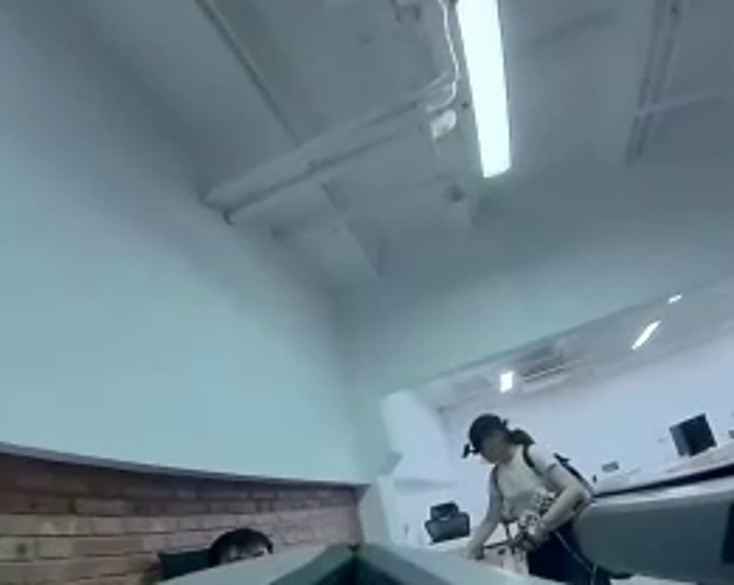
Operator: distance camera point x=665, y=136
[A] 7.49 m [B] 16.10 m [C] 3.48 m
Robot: [C]
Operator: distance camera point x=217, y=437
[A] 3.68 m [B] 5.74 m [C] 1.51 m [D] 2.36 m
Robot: [C]
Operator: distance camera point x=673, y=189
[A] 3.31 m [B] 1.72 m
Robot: [A]
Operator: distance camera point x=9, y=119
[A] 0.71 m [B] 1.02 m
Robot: [B]
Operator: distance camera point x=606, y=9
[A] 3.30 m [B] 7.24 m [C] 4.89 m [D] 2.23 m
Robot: [D]
